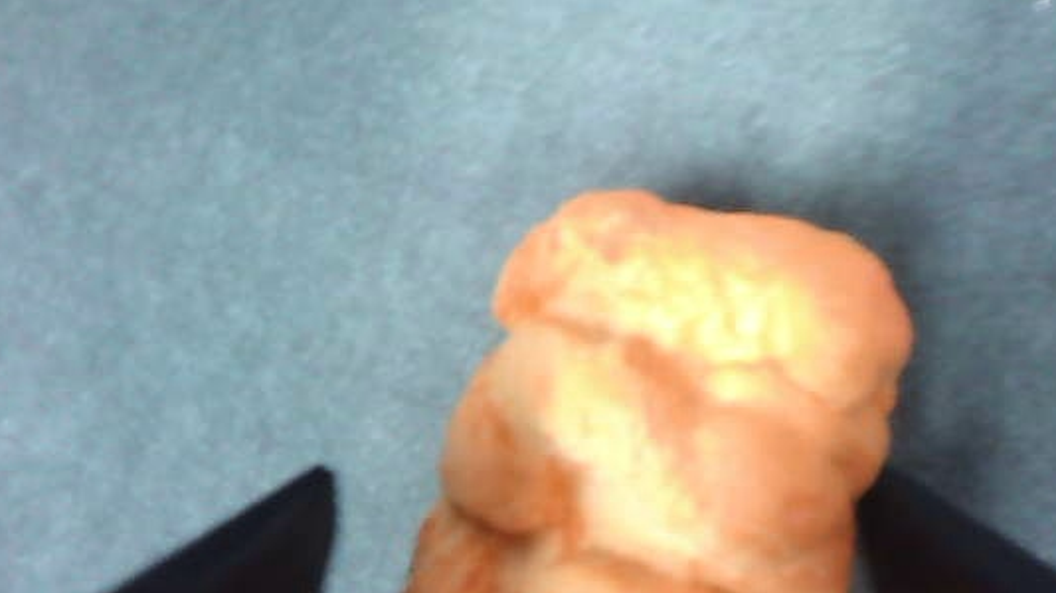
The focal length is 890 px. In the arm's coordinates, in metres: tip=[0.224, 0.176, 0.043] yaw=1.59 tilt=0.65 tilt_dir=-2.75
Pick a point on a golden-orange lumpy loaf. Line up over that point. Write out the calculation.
Golden-orange lumpy loaf: pixel (653, 479)
Where the gripper would land: (600, 492)
Offset right in the image ≈ 0.011 m
Offset up in the image ≈ 0.002 m
Image right, in the arm's axes = (cos(yaw), sin(yaw)) = (cos(1.59), sin(1.59)) = (-0.019, 1.000)
Image up, in the arm's axes = (-sin(yaw), cos(yaw)) = (-1.000, -0.019)
Move = offset right * image right + offset up * image up = 0.011 * (-0.019, 1.000) + 0.002 * (-1.000, -0.019) = (-0.002, 0.011) m
New position = tip + move = (0.224, 0.176) + (-0.002, 0.011) = (0.222, 0.187) m
Distance to move = sqrt((-0.002)^2 + 0.011^2) = 0.011 m
Lined up before moving (within 0.02 m)? 0.011 < 0.02, so yes
